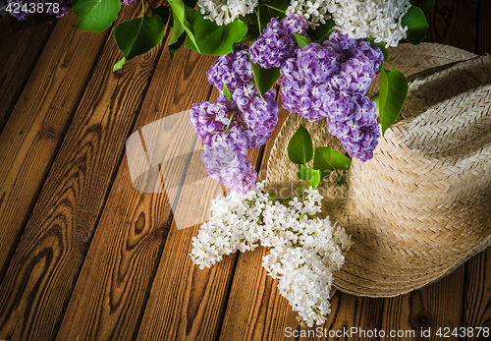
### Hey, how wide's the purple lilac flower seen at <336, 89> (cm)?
10.7 centimeters

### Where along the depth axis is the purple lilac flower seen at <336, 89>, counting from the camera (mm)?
558 millimeters

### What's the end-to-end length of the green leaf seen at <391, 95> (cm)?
6.9 centimeters

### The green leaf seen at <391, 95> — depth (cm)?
57.3 centimeters

